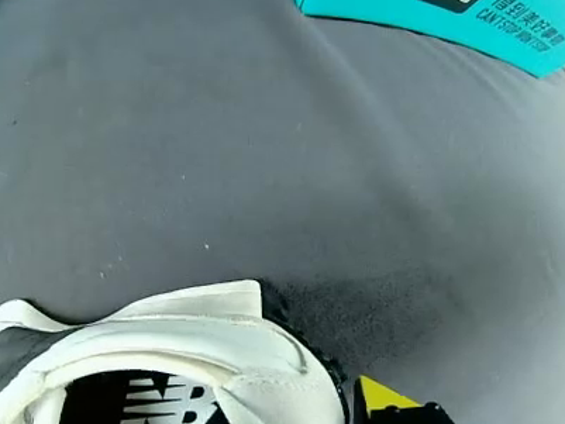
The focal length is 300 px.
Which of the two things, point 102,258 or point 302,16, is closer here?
point 102,258

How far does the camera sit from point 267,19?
7.57 inches

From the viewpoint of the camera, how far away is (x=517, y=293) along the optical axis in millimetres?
194

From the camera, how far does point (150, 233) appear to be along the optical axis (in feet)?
0.496

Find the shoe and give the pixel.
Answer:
[112, 345]

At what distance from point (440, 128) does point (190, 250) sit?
197 millimetres

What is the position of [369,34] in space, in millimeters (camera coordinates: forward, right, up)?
(209, 64, 152)

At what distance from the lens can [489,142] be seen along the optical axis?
0.215 metres

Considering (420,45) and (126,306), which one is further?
(420,45)

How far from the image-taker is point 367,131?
18.8 centimetres

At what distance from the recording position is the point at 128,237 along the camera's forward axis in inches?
5.85

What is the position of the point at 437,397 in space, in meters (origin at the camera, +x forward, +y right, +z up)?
(0.161, 0.110, -0.133)

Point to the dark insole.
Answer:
(147, 419)

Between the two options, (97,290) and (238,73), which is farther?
(238,73)

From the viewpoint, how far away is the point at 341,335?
0.159 metres

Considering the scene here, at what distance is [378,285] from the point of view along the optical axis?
6.65 inches

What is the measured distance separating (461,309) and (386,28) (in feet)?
0.796

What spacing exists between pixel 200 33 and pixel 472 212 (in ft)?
0.798

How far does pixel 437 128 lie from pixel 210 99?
16.5 cm
